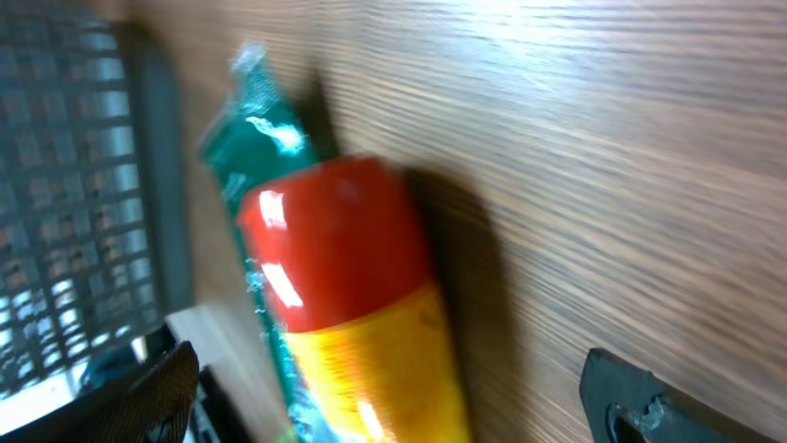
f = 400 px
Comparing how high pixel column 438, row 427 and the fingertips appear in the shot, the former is lower.
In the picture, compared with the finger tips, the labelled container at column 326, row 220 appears higher.
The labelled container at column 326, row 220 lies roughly 0.048 m from the fingertips.
